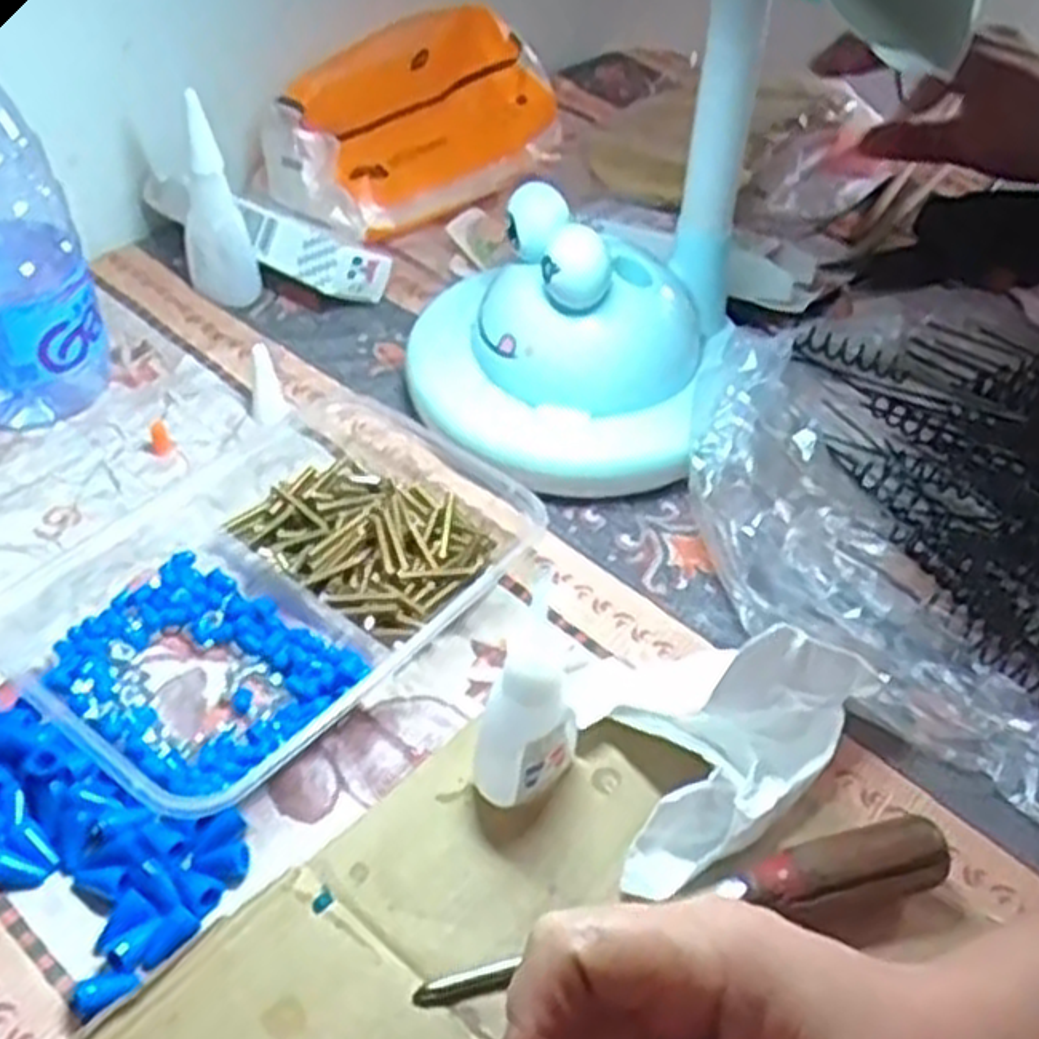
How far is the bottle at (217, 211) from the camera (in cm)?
51.0
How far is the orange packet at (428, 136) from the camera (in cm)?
59.9
